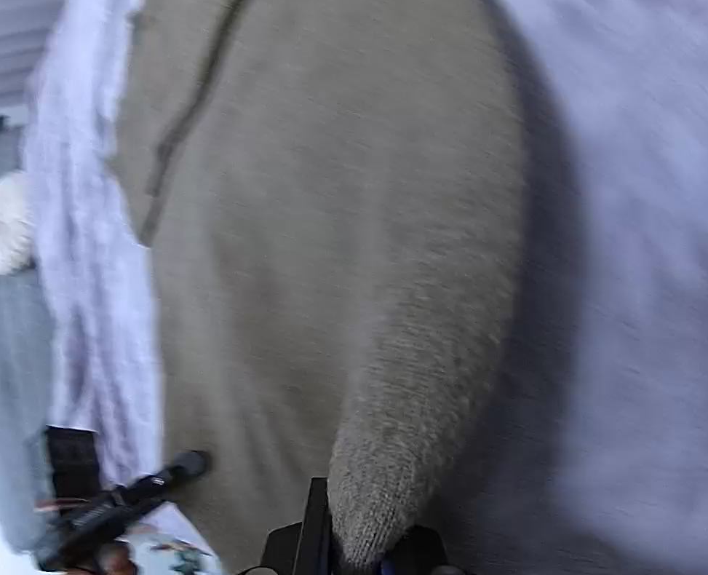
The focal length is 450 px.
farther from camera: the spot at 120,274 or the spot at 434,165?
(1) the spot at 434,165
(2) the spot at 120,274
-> 2
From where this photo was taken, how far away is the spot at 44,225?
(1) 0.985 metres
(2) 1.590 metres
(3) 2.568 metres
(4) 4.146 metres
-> 1
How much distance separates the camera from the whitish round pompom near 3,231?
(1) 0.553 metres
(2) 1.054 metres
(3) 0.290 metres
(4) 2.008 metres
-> 2
